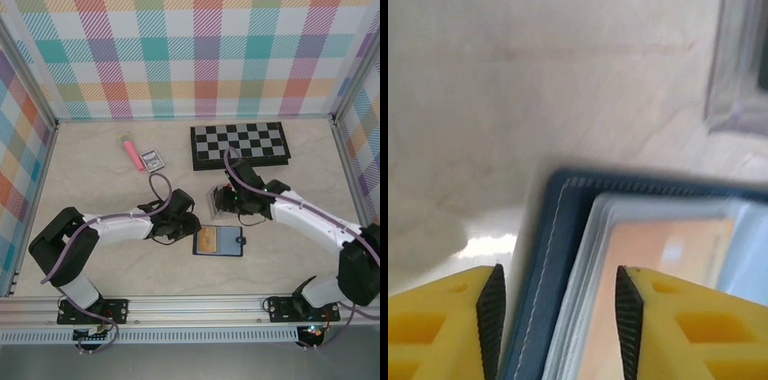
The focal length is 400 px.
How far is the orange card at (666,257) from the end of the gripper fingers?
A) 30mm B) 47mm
B
